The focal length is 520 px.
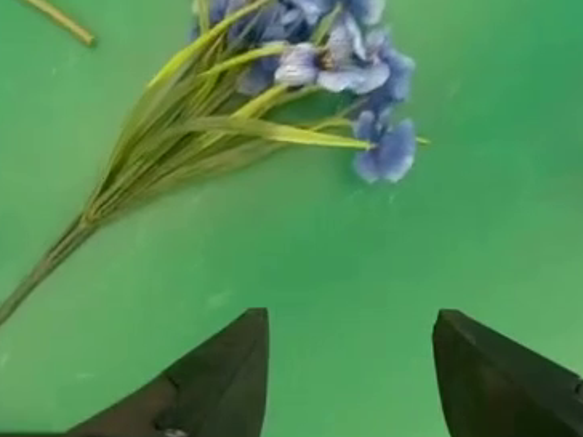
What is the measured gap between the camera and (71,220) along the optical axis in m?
0.265

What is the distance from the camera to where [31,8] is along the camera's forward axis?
0.259 meters

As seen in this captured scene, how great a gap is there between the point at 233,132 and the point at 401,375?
0.165 meters

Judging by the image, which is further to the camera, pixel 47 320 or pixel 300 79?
pixel 47 320

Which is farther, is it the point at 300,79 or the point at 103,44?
the point at 103,44

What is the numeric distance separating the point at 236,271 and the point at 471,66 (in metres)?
0.169

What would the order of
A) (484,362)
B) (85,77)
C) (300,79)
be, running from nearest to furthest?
1. (484,362)
2. (300,79)
3. (85,77)

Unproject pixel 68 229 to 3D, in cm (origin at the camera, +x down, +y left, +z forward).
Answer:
(0.6, 11.5, 26.5)

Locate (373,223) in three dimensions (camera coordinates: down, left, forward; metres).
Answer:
(0.003, -0.045, 0.283)

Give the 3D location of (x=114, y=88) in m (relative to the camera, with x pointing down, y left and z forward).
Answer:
(-0.066, 0.090, 0.265)

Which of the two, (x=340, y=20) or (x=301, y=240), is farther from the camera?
(x=301, y=240)

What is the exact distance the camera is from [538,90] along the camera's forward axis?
0.290 metres

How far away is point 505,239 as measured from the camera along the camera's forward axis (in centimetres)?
29.2

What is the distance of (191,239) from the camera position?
0.894ft

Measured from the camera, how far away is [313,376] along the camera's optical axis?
0.283m

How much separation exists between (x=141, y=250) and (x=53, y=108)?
0.275 feet

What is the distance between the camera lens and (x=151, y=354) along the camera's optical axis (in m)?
0.273

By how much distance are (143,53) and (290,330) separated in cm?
16.4

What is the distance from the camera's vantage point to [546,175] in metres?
0.293

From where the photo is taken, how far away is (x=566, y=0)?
0.290m

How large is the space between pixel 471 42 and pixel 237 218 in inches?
6.24

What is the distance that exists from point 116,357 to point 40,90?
0.467ft

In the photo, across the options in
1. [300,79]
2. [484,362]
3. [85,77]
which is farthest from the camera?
[85,77]
